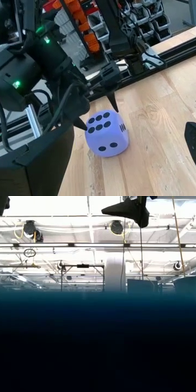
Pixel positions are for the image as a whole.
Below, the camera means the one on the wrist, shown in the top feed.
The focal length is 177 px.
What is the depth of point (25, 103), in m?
0.25
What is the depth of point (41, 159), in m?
0.07
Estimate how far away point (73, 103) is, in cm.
27.0
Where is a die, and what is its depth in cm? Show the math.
Location: (107, 133)
Opposite edges: (100, 111), (112, 156)
Size in the image = √((112 - 100)² + (156 - 111)²) = 47 px
True size ≈ 10.4 cm
Distance from the camera = focal length · true size / size in the image = 177 · 10.4 / 47 = 39.2 cm
